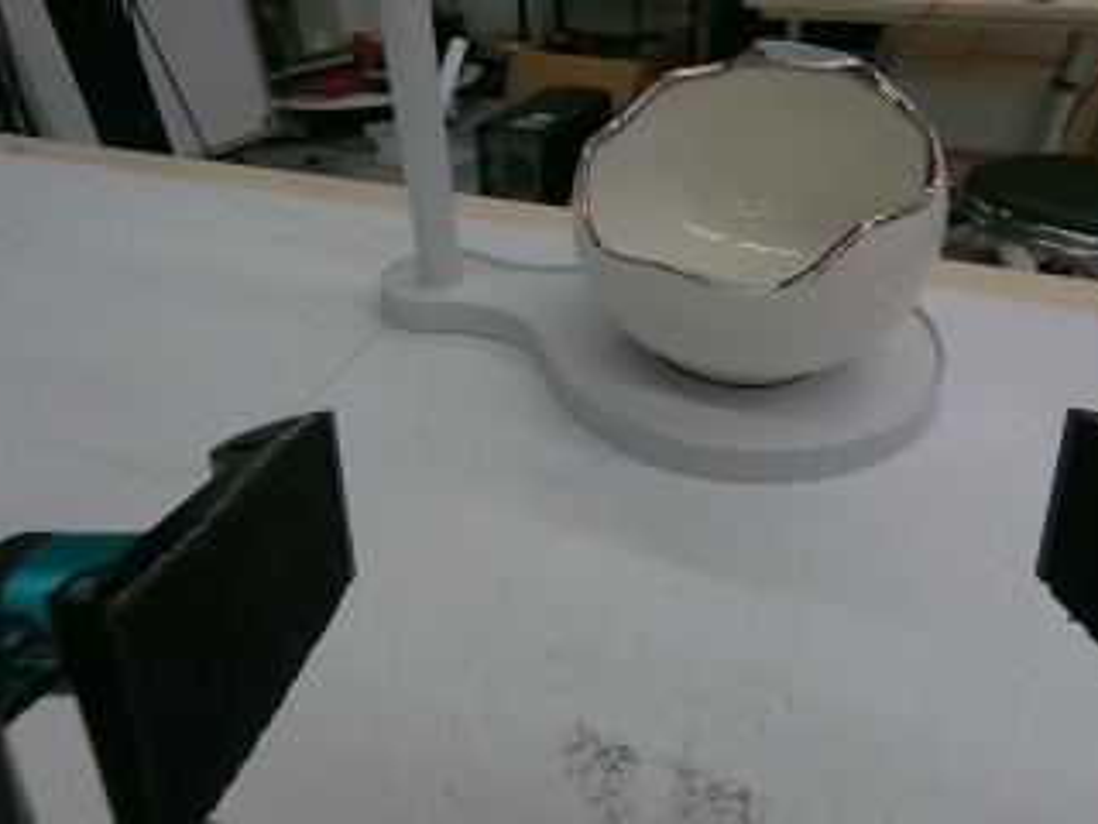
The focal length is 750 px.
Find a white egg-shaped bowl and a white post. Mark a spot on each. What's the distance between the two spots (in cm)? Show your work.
White egg-shaped bowl: pixel (763, 180), depth: about 31.0 cm
White post: pixel (403, 56), depth: about 29.0 cm
Offset across the image: about 15.1 cm
Depth offset = 31.0 - 29.0 = 2.0 cm
Total distance = sqrt(offset across the image^2 + depth offset^2) = sqrt(15.1^2 + 2.0^2) = 15.2 cm
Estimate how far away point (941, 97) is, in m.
2.123
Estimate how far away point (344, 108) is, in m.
2.576
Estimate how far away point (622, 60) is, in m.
2.399
